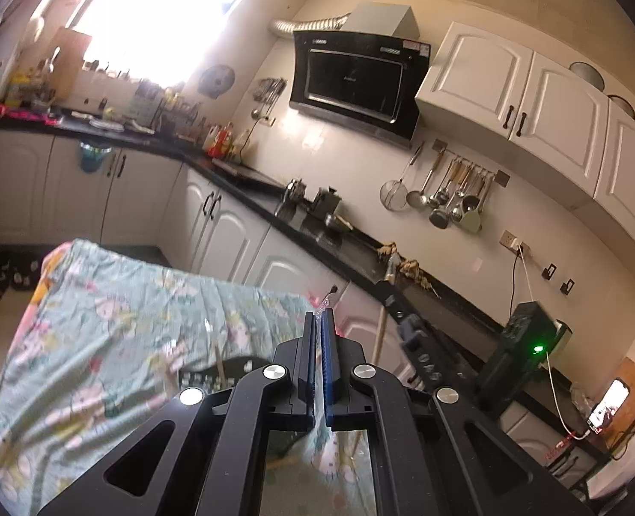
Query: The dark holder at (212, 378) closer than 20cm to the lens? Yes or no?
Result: no
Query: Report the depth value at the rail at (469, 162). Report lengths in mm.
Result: ~1115mm
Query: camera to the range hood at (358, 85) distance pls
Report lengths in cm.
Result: ~120.8cm
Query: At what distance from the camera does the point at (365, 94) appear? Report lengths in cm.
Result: ~121.4cm
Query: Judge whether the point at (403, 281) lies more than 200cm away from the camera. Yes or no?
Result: no
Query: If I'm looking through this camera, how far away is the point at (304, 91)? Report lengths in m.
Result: ~1.462m
